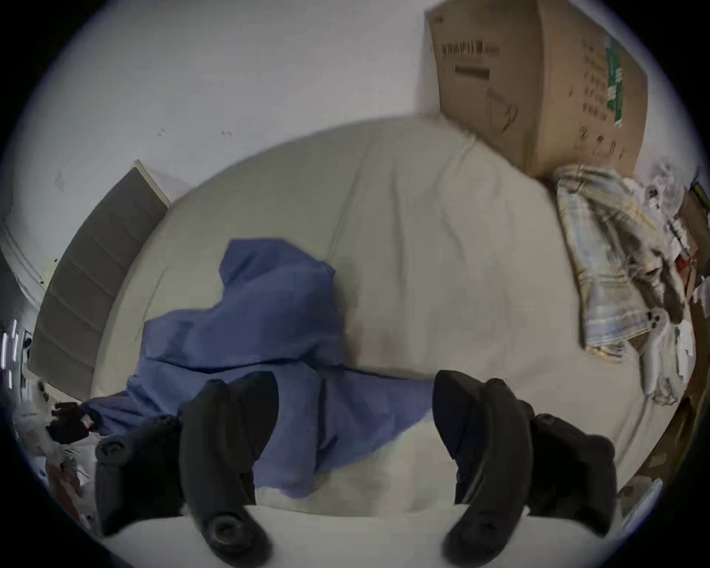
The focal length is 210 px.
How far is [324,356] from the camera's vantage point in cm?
21.1

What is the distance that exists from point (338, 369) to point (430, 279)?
143 millimetres

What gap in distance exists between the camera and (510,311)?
0.189 metres

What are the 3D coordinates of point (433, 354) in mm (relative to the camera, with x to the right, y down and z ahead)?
(76, 68, 188)

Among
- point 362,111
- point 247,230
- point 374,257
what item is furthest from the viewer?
point 362,111

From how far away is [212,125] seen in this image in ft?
2.000

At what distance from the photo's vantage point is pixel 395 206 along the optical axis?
1.033 feet

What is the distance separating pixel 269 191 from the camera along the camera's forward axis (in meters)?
0.460

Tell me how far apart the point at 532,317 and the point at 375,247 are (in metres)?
0.214

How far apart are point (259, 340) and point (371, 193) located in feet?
0.970

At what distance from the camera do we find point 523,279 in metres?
0.203

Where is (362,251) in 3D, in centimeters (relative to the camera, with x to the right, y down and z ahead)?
(1.1, -4.4, 27.8)

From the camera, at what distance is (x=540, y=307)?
0.589 feet

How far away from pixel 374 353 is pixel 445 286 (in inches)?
4.28

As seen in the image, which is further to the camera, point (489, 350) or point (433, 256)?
point (433, 256)

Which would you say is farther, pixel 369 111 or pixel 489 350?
pixel 369 111

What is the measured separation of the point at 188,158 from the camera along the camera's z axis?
0.708 meters

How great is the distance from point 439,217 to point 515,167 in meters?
0.290

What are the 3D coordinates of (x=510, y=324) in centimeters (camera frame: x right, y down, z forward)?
(16.6, 4.3, 18.2)

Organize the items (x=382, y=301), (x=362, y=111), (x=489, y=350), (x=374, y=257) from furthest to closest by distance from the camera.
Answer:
(x=362, y=111), (x=374, y=257), (x=382, y=301), (x=489, y=350)

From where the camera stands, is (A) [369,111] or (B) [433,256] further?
(A) [369,111]

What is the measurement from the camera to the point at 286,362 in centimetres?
20.0

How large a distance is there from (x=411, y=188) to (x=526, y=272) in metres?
0.232
